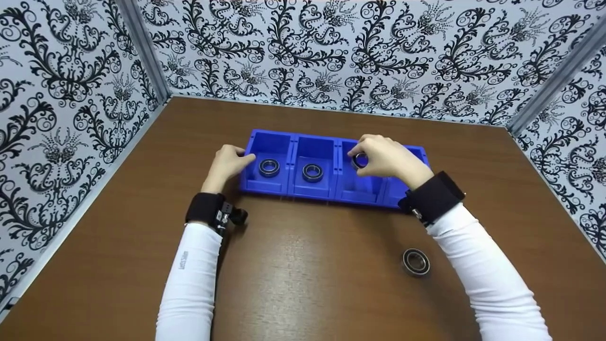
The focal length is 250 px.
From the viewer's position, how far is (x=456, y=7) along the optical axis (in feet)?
1.950

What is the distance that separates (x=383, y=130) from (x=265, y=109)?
409 mm

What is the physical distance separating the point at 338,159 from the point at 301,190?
111 millimetres

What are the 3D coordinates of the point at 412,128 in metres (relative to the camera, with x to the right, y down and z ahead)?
(0.378, -0.134, 0.839)

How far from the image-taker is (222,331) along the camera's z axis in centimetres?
39.4

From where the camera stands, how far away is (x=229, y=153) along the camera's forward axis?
523 mm

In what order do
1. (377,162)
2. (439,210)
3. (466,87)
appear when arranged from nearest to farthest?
(439,210), (377,162), (466,87)

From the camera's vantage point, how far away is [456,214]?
1.163 feet

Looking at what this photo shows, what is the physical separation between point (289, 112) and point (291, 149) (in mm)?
316

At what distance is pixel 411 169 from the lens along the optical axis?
15.33 inches

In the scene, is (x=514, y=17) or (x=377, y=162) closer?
(x=377, y=162)

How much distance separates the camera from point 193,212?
44.0cm

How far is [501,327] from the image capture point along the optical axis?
0.307 meters

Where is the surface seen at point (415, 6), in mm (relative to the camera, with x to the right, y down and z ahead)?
(276, -390, 596)

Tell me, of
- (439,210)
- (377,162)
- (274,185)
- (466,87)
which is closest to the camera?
(439,210)

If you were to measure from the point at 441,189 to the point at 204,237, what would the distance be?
1.252 ft

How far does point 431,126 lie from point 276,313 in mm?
764

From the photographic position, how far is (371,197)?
0.556 metres

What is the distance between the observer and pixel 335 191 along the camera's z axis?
551 millimetres

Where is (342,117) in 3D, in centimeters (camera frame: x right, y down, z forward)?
(14.0, -17.3, 84.4)

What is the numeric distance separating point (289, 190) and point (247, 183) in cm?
9.6

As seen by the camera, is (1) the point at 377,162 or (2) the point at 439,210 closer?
(2) the point at 439,210
